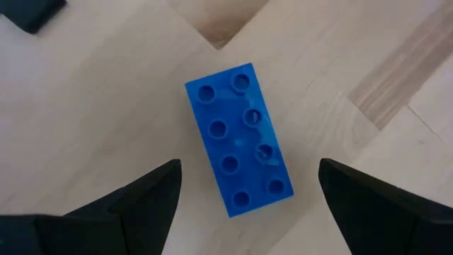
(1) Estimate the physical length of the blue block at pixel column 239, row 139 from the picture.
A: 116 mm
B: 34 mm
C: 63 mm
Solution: C
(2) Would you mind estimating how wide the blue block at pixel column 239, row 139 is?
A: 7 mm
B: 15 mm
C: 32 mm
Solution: C
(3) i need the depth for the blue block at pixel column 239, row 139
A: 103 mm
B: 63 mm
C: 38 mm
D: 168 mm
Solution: A
